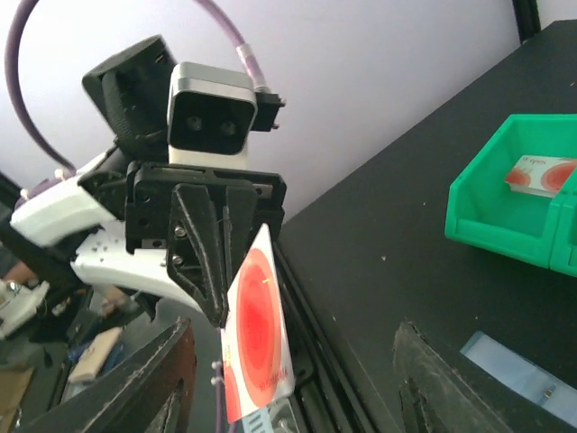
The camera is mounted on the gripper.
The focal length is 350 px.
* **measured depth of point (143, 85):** 24 cm
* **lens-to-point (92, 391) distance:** 6 cm
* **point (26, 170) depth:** 61 cm
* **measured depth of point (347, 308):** 49 cm
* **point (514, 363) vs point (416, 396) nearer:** Point (416, 396)
